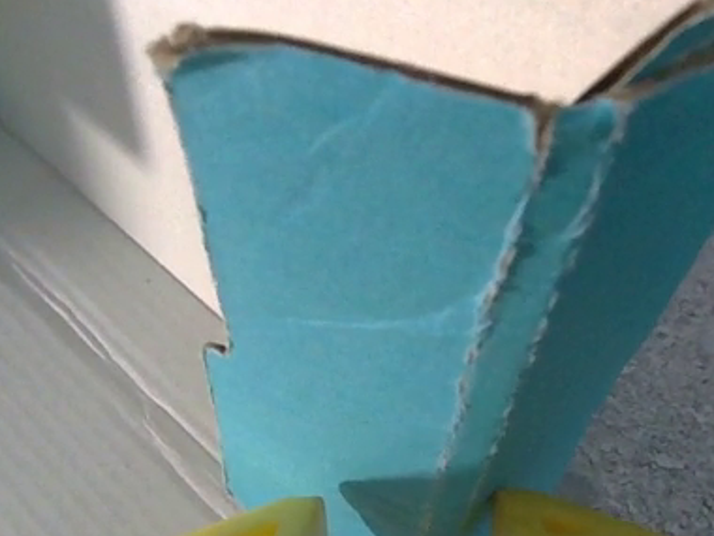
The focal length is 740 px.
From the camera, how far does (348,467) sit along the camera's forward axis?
0.09m

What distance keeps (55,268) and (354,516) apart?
0.13m

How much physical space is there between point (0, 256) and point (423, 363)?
168 mm

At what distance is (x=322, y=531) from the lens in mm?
90

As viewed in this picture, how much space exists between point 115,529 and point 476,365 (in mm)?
125

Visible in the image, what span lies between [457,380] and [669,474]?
4.30 inches

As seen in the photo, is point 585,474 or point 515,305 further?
point 585,474

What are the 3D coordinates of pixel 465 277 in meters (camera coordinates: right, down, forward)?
(0.009, 0.001, 0.061)

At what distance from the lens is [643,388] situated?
0.17m

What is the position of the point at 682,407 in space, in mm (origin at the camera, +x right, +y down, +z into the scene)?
(74, 32, 162)

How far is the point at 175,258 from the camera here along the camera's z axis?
0.18 m

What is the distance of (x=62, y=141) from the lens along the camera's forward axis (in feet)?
0.63

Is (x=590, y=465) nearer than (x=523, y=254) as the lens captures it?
No

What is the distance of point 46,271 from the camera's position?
0.20 m

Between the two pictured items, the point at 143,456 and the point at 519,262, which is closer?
the point at 519,262

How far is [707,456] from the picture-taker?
0.16 metres

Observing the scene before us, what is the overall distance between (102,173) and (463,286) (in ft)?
0.47

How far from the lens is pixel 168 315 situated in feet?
0.62

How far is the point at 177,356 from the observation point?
18.2 centimetres

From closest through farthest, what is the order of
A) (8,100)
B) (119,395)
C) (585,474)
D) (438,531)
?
(438,531)
(585,474)
(119,395)
(8,100)

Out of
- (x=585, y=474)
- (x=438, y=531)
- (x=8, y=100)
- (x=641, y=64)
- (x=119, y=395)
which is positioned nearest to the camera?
(x=641, y=64)

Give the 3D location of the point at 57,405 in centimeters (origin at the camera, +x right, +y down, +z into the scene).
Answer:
(-7.1, 3.3, 18.0)
